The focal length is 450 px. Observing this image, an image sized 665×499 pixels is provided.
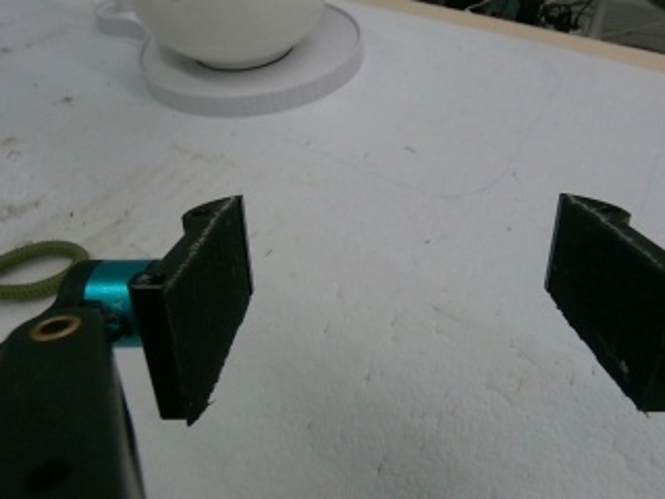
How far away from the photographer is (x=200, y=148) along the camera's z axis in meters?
0.279

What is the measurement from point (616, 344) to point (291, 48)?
0.307 meters

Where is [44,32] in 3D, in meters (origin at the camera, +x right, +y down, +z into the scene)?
(-0.255, -0.194, 0.417)

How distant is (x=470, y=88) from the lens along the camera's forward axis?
30.0 centimetres

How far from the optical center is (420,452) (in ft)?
0.496

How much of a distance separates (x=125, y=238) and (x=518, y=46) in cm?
30.4

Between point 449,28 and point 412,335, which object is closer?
point 412,335

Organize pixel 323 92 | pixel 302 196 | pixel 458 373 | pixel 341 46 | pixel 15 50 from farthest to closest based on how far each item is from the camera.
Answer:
pixel 15 50
pixel 341 46
pixel 323 92
pixel 302 196
pixel 458 373

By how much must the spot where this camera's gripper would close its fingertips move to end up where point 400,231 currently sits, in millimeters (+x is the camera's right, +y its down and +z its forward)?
(17, -15, 107)

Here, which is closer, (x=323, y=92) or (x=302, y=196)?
(x=302, y=196)

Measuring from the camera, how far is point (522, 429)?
0.152 metres

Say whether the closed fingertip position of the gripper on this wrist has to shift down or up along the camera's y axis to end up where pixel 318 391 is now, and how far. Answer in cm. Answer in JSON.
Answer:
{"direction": "down", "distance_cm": 4.7}

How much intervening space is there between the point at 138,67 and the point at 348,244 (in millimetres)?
253

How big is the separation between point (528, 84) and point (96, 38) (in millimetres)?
359

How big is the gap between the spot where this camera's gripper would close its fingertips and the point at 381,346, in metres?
0.075

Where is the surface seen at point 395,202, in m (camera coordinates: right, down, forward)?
(0.033, -0.024, 0.233)

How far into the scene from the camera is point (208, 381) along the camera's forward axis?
87 mm

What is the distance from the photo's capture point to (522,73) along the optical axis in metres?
0.308

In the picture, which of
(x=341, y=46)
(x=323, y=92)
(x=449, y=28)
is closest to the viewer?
(x=323, y=92)

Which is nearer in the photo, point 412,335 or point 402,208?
point 412,335

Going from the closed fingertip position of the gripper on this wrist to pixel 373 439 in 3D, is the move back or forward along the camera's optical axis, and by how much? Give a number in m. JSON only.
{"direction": "forward", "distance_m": 0.044}

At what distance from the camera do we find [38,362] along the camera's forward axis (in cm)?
6.4

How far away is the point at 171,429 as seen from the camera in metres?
0.166

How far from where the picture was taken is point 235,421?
0.165 m

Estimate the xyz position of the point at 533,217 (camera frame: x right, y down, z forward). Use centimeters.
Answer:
(10.0, -1.6, 21.8)

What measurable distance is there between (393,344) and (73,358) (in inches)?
5.16

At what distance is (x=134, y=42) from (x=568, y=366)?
1.327 feet
